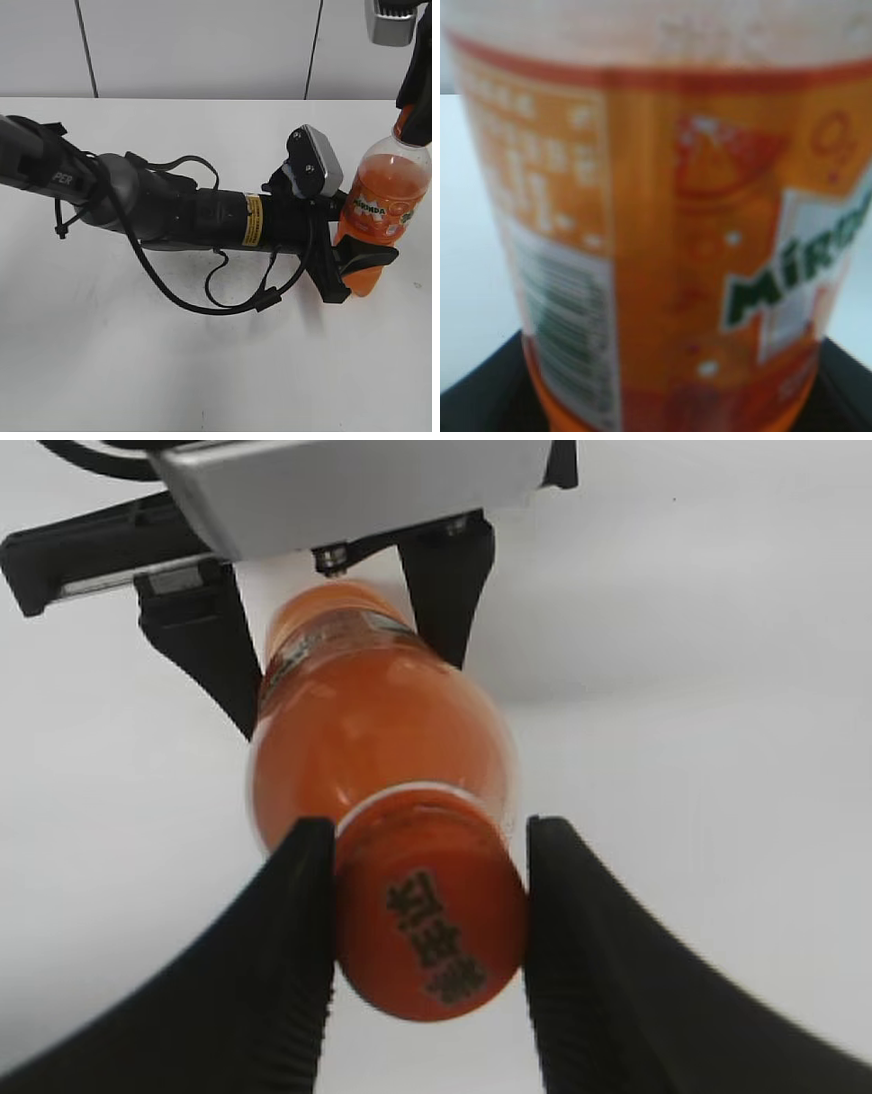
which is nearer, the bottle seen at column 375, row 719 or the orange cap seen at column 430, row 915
Weighing the bottle seen at column 375, row 719 against the orange cap seen at column 430, row 915 for camera distance, the nearer is the orange cap.

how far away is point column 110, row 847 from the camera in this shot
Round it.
Looking through the camera, point column 110, row 847 is about 34 cm away.

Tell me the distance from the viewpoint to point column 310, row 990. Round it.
From the lens, point column 310, row 990 is about 10 cm away.

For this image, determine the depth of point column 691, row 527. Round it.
The camera is separated from point column 691, row 527 by 36 cm.

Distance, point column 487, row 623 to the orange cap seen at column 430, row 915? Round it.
From point column 487, row 623 to the orange cap seen at column 430, row 915 it is 26 cm.

